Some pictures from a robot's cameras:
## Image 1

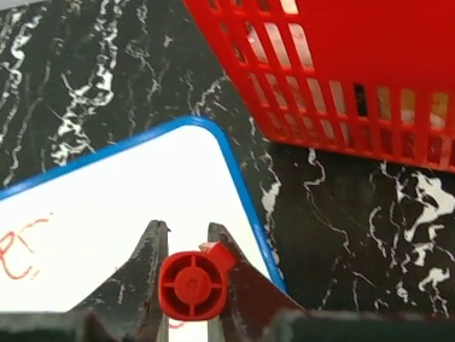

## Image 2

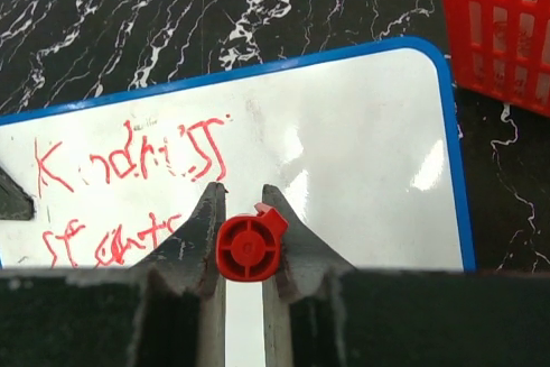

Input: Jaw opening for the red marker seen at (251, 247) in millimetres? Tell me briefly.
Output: Roughly 13 mm.
